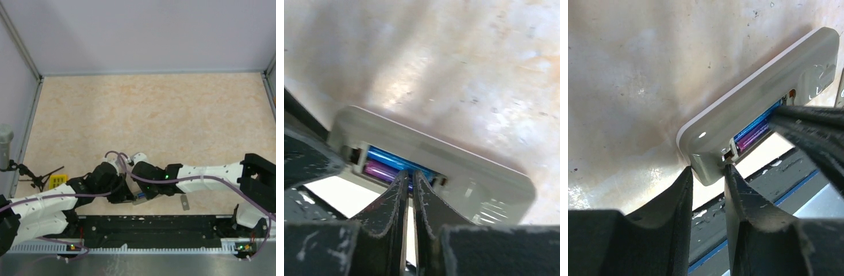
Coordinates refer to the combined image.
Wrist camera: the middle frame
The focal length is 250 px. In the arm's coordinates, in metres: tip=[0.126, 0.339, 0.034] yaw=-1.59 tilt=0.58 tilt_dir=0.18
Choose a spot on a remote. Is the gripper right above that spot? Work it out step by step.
Remote: at (473, 184)
Spot straight below the gripper: (415, 160)
Gap right in the picture ~ 0.037 m
Gap up in the picture ~ -0.005 m
Picture right, in the arm's axes = (cos(yaw), sin(yaw)) = (cos(-1.59), sin(-1.59)) = (-0.019, -1.000)
Picture up, in the arm's axes = (-sin(yaw), cos(yaw)) = (1.000, -0.019)
Move = gap right * picture right + gap up * picture up = 0.037 * (-0.019, -1.000) + (-0.005) * (1.000, -0.019) = (-0.006, -0.037) m
Goal = tip + move = (0.126, 0.339) + (-0.006, -0.037) = (0.120, 0.302) m
Distance to move = sqrt((-0.006)**2 + (-0.037)**2) = 0.037 m
Lined up (within 0.02 m)? 0.037 >= 0.02, so no
